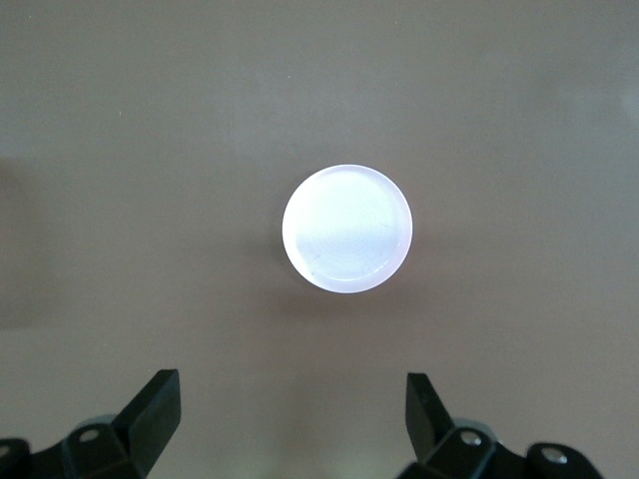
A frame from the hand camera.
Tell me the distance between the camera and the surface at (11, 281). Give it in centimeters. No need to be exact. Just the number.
58

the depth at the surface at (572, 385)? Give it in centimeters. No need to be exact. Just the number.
62

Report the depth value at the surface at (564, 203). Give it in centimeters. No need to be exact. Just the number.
57

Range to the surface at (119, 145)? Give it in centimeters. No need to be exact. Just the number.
54

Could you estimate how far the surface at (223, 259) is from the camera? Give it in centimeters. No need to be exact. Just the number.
58

